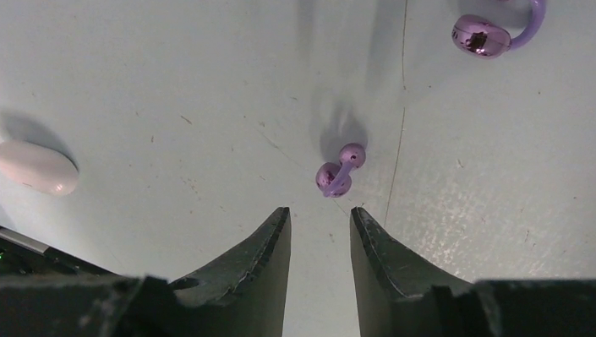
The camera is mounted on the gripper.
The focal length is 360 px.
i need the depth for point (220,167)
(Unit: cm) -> Maybe 22.4 cm.
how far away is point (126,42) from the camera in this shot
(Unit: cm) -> It's 19.2 cm away.
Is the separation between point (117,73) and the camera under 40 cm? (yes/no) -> Yes
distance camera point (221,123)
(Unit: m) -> Depth: 0.200 m.
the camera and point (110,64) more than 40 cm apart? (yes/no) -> No
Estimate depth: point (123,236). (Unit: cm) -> Maybe 33.9 cm.
